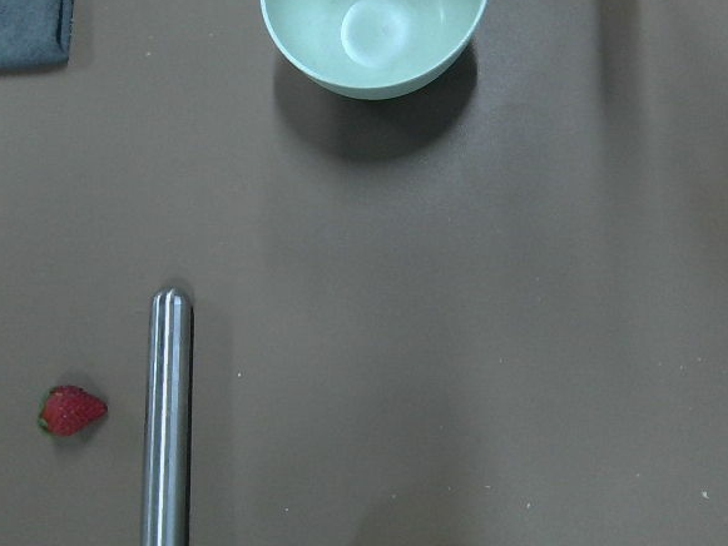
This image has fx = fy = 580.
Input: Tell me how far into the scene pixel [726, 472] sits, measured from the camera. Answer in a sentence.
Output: I'd say 0.322 m.
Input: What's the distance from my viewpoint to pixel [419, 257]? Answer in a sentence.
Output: It's about 0.362 m away.
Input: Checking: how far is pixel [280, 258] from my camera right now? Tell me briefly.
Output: Roughly 0.374 m.
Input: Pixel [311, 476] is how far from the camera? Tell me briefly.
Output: Depth: 0.351 m.
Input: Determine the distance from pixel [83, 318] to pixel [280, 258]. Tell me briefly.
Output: Around 0.138 m, point to point.
